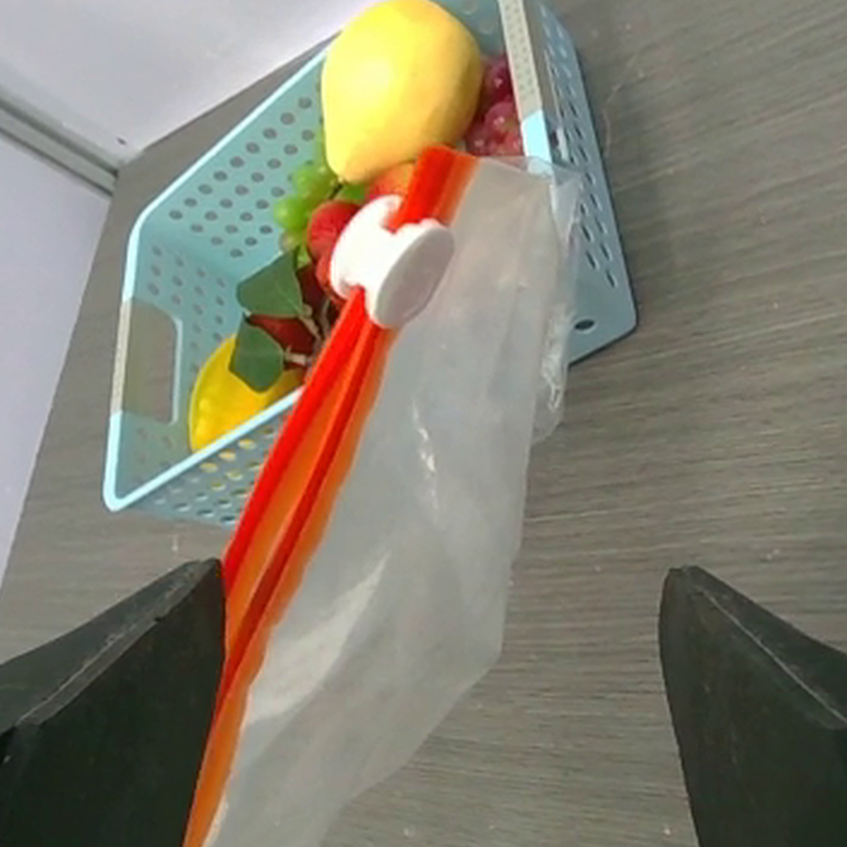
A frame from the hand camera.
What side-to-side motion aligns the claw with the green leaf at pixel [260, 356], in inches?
Left by 3.5 in
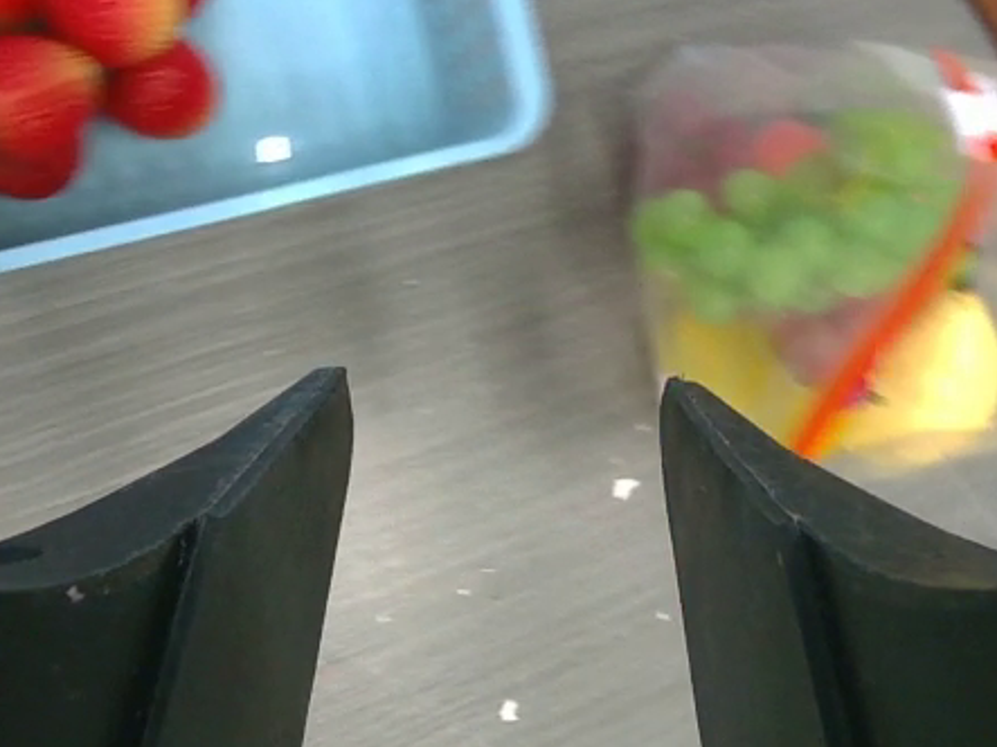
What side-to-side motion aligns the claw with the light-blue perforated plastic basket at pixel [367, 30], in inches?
Left by 2.3 in
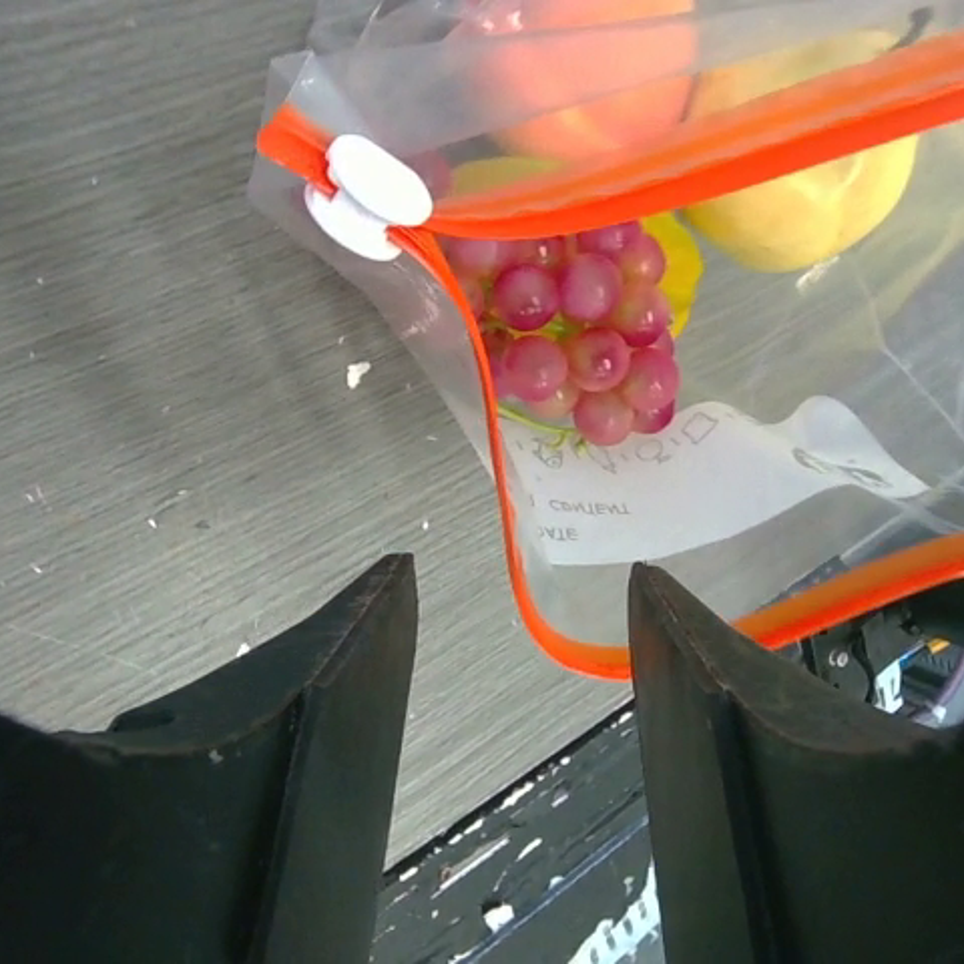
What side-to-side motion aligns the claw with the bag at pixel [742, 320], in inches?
Right by 3.9 in
